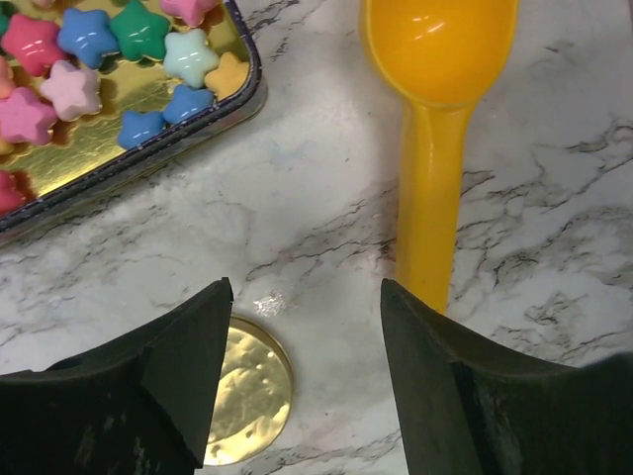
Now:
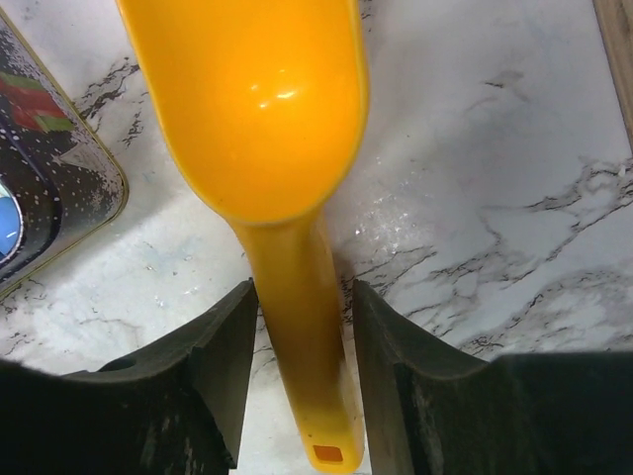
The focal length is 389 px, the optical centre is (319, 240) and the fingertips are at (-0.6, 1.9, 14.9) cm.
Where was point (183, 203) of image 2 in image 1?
[308, 112]
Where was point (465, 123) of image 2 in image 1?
[527, 76]
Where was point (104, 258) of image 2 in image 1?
[237, 150]
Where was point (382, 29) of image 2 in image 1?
out of view
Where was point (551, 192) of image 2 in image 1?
[585, 138]
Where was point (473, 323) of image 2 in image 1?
[516, 239]
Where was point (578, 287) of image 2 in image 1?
[599, 219]
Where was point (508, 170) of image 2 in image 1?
[555, 117]
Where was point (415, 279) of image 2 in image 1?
[476, 197]
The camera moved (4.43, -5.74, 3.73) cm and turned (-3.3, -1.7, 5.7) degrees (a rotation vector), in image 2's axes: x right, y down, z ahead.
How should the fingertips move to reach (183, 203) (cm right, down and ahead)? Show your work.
In image 1: (308, 112)
Lens distortion: small
With the camera's turn undone = (308, 112) rotated by (3.3, 1.7, -5.7) degrees = (305, 88)
Shift in x = 305 - 183 = 122 px
Pixels from centre = 305 - 319 = -14 px
Depth = (focal length · move right - pixels from centre · move ahead) / shift = (389 · 4.43 - (-14) · 3.73) / 122 = (1723.27 - (-52.22)) / 122 = 1775.49 / 122 = 14.6 cm
Right of the camera = (x - centre x) · depth / focal length = (183 - 319) · 14.6 / 389 = -5.1 cm
Down from the camera = (y - centre y) · depth / focal length = (203 - 240) · 14.6 / 389 = -1.4 cm
From the fingertips = (right, down, depth) - fingertips = (-5.1, -1.4, 14.6) - (-0.6, 1.9, 14.9) = (-4.5, -3.3, -0.3) cm
If I closed now, would that point be between the fingertips? no
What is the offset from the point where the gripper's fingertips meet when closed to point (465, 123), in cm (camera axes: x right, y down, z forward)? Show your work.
In image 1: (527, 76)
Lens distortion: small
With the camera's turn undone = (527, 76) rotated by (3.3, 1.7, -5.7) degrees = (529, 24)
Shift in y = 24 - 123 = -99 px
Pixels from centre = 24 - 240 = -216 px
Depth = (focal length · move down - pixels from centre · move ahead) / shift = (389 · (-5.74) - (-216) · 3.73) / (-99) = (-2232.86 - (-805.68)) / (-99) = -1427.18 / (-99) = 14.4 cm
Right of the camera = (x - centre x) · depth / focal length = (465 - 319) · 14.4 / 389 = 5.4 cm
Down from the camera = (y - centre y) · depth / focal length = (123 - 240) · 14.4 / 389 = -4.3 cm
From the fingertips = (right, down, depth) - fingertips = (5.4, -4.3, 14.4) - (-0.6, 1.9, 14.9) = (6.0, -6.2, -0.5) cm
If I closed now, would that point be between the fingertips? no
